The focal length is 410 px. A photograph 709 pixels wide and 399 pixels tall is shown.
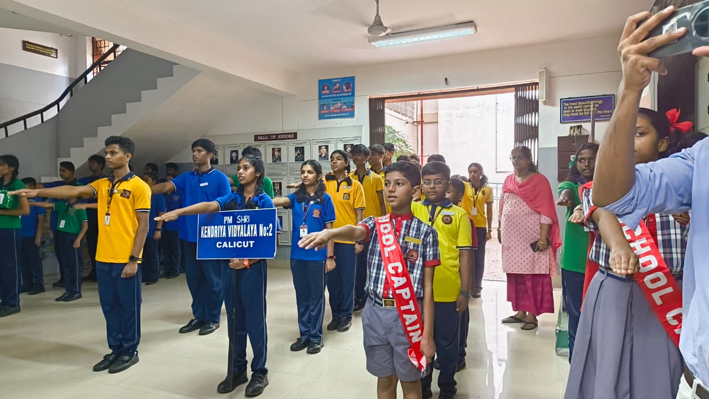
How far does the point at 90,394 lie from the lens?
2607 millimetres

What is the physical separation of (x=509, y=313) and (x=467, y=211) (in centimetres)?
114

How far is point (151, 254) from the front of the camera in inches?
232

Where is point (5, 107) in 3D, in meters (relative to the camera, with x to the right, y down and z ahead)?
(-5.97, -1.58, 7.07)

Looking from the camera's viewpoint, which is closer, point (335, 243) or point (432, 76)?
point (335, 243)

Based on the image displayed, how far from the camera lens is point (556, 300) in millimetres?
4867

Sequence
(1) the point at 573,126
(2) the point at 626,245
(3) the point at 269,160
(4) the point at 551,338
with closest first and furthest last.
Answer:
1. (2) the point at 626,245
2. (4) the point at 551,338
3. (1) the point at 573,126
4. (3) the point at 269,160

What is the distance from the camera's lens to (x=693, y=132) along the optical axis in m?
2.24

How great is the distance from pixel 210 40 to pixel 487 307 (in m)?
4.54

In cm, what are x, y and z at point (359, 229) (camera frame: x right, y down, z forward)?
(2, 13, 183)

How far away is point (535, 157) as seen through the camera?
5547 mm

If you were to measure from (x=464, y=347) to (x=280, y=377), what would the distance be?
130cm

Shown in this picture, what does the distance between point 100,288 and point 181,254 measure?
402 cm

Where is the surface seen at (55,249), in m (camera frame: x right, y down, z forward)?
(-3.83, 0.64, 5.30)

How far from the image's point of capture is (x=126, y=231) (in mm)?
2926

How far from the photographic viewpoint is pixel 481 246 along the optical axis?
473cm

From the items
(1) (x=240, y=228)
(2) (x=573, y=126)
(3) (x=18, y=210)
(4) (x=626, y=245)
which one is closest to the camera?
(4) (x=626, y=245)

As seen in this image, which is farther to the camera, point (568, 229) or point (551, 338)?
point (551, 338)

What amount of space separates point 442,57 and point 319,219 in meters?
3.68

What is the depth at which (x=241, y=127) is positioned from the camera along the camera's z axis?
7.12 m

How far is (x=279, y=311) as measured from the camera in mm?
4383

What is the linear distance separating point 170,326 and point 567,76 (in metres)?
5.46

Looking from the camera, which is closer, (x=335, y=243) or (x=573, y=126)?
(x=335, y=243)
